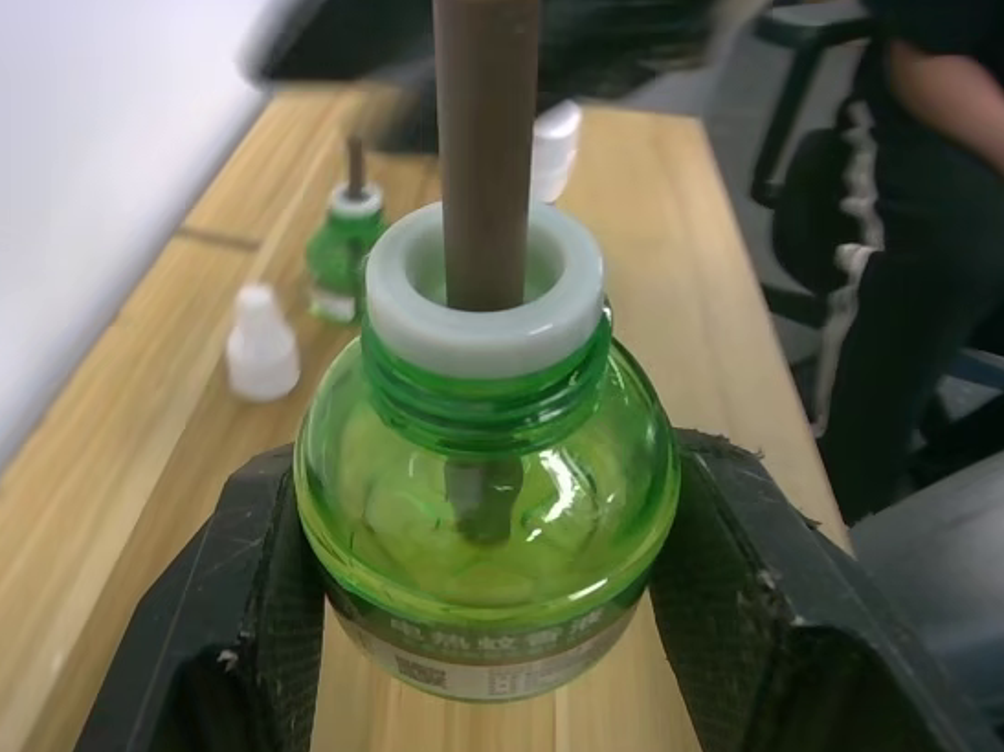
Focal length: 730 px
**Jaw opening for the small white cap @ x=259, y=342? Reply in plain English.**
About 1.0 inches, judging by the image.

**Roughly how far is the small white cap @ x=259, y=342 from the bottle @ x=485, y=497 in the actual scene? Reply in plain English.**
Approximately 8.3 inches.

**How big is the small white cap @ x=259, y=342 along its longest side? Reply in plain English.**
1.7 inches or so.

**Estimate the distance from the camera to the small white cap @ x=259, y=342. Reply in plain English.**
About 10.5 inches from the camera.

